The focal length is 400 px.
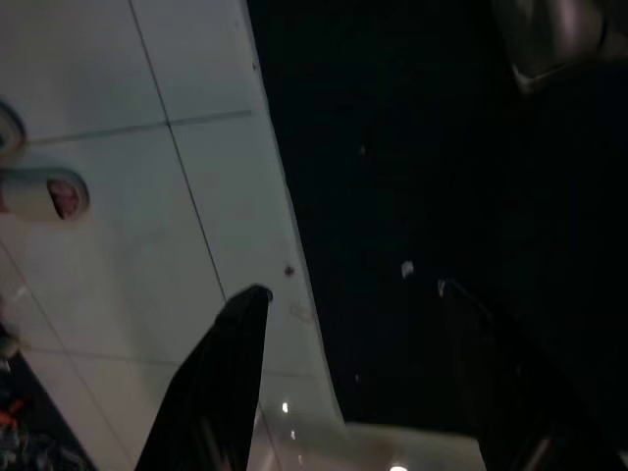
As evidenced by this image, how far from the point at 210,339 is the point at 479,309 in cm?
5.8

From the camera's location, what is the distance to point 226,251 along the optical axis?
2.945 ft

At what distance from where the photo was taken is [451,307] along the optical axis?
0.332ft

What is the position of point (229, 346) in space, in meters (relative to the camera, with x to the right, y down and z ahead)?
(-0.018, 0.023, 0.082)

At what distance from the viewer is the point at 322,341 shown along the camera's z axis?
93.6 cm

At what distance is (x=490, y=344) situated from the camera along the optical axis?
0.263 feet

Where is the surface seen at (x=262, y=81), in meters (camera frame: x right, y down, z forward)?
(-0.095, -0.263, 0.675)

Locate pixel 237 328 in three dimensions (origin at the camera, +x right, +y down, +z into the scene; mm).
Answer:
(-17, 20, 86)

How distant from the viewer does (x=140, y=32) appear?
712 millimetres

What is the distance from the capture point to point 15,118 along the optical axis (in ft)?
2.90

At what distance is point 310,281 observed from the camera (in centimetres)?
85.7

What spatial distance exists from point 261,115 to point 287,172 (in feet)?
0.37

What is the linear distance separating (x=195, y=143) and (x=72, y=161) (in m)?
0.34

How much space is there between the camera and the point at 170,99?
0.76m

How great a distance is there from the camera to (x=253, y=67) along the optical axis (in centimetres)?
67.1
